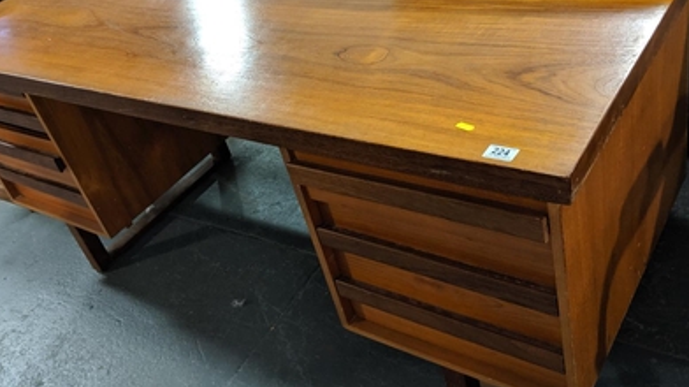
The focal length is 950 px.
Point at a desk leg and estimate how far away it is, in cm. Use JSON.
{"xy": [145, 219], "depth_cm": 275.4}
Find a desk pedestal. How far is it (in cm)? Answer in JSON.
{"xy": [505, 250], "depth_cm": 158.1}
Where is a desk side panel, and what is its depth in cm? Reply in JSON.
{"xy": [621, 208], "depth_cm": 173.5}
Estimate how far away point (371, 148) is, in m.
1.51
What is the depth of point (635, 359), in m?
1.99
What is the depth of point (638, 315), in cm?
205.6
